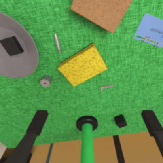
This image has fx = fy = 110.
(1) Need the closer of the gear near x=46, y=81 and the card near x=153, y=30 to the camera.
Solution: The card.
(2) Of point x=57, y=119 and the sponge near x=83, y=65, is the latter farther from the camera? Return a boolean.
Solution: False
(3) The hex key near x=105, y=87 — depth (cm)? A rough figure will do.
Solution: 34 cm.
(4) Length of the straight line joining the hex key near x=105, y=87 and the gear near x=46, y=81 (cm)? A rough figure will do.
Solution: 18 cm.
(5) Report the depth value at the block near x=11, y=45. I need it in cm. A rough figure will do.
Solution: 26 cm.
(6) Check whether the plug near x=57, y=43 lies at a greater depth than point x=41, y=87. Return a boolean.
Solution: False
